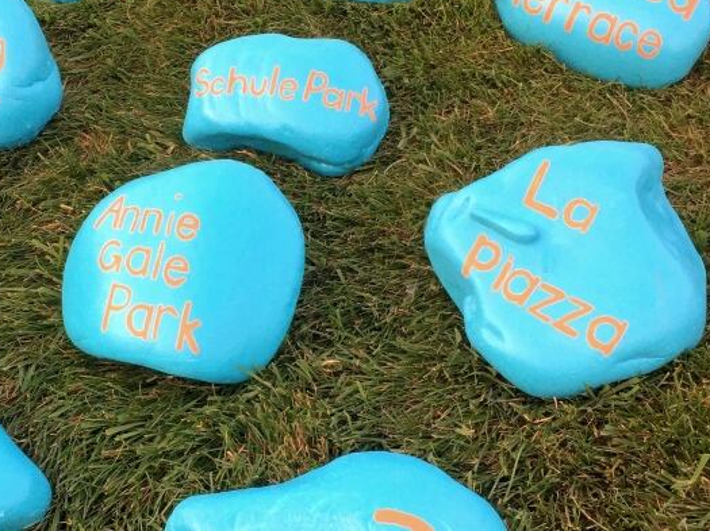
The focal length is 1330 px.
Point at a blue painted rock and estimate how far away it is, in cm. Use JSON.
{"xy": [571, 266], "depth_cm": 114.4}
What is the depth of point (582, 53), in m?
1.31
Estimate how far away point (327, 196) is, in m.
1.28
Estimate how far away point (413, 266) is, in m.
1.23
